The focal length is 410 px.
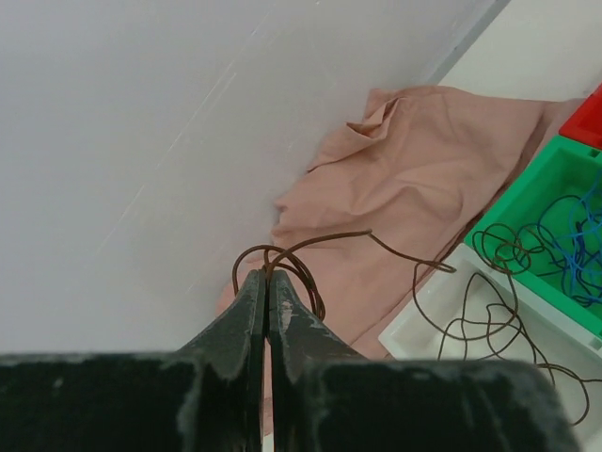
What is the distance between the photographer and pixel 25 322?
478 mm

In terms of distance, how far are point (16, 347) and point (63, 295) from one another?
0.095 meters

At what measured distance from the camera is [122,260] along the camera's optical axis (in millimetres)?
501

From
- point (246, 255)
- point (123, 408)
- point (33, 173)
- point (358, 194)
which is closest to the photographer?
point (123, 408)

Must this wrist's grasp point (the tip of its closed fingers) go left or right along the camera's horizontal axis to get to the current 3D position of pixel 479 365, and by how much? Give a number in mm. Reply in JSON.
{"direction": "right", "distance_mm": 26}

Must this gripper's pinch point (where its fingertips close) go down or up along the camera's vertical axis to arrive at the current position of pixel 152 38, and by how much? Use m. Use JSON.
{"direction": "up", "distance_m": 0.199}

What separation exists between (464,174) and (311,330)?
430 mm

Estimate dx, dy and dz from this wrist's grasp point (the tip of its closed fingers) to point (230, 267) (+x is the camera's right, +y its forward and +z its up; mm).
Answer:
(-93, 454, -43)

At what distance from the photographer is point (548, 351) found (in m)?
0.373

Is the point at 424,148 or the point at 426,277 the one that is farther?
the point at 424,148

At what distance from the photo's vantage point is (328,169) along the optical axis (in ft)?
1.753

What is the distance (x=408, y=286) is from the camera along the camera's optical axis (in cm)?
46.1

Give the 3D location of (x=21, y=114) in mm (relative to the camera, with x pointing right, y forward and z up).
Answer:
(-259, 358, 103)

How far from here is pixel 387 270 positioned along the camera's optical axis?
18.99 inches

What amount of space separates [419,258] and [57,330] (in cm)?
46.4

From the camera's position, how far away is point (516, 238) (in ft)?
1.318

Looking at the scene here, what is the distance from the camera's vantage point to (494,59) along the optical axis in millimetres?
515

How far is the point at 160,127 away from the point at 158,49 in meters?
0.080

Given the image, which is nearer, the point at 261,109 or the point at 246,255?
the point at 261,109

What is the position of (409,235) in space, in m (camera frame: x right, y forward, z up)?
(0.126, 0.483, -0.012)

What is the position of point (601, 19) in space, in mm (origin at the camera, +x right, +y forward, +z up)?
(322, 455, 222)

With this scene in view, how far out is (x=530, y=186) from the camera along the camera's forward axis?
1.213 feet

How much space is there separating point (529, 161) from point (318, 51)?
0.844ft

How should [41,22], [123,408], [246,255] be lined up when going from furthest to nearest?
[246,255] → [41,22] → [123,408]

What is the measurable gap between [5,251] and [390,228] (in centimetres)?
43.7

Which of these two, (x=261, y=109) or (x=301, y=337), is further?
(x=261, y=109)

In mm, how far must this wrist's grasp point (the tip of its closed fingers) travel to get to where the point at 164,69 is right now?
332
